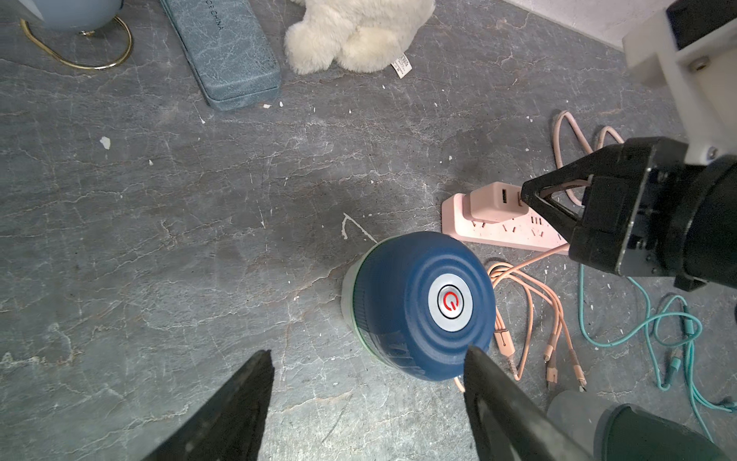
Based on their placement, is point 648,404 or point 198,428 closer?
point 198,428

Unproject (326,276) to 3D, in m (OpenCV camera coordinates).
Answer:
(-0.038, 0.048, 0.238)

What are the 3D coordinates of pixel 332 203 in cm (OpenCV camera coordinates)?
(-3.5, -1.6, 25.6)

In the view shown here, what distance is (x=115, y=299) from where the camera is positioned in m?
0.187

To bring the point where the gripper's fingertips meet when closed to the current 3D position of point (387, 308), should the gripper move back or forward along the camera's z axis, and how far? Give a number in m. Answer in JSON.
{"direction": "forward", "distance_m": 0.046}

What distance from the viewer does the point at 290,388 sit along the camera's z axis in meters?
0.209

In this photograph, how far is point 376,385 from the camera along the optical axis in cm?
23.1

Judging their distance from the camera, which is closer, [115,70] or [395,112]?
[115,70]

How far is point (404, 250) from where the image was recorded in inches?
5.93

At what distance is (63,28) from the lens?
0.604ft

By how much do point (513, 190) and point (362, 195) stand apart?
0.472ft

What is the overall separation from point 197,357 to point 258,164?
0.510ft

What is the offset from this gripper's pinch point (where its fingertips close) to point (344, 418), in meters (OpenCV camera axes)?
(-0.020, 0.106, 0.122)

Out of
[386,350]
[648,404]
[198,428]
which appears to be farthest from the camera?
[648,404]

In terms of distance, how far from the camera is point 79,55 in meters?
0.213

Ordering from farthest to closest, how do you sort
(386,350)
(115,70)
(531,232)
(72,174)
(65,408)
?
(531,232), (115,70), (72,174), (65,408), (386,350)

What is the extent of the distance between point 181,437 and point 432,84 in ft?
1.218

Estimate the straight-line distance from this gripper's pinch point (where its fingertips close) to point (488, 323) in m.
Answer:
0.091

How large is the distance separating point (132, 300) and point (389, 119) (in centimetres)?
28.3

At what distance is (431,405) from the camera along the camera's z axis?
24.3 centimetres

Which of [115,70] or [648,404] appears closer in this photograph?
[115,70]

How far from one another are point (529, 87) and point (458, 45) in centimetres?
13.4

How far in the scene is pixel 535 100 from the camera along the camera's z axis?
402 mm

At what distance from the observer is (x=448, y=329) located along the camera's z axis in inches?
5.57

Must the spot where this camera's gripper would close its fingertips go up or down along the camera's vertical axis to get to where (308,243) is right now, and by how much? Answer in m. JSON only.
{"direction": "up", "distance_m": 0.030}

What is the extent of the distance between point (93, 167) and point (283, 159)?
0.142m

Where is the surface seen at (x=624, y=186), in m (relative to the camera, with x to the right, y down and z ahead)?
(0.137, -0.017, 0.137)
